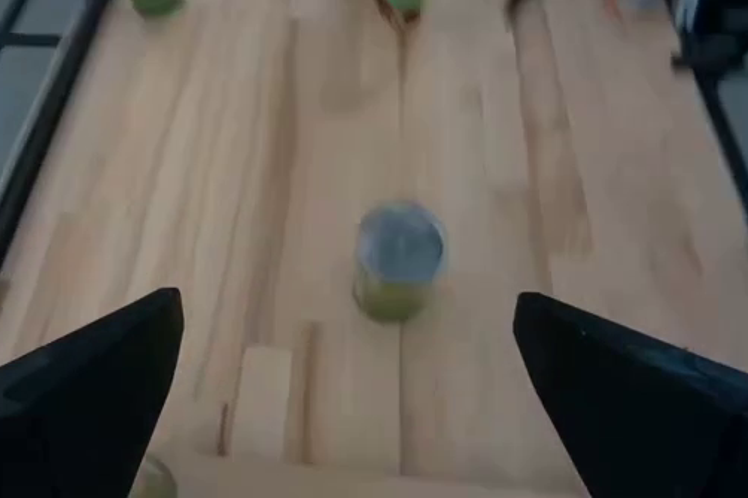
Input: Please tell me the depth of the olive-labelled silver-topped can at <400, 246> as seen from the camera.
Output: Approximately 36.3 centimeters
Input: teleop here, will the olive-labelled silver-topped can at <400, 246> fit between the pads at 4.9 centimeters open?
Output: No
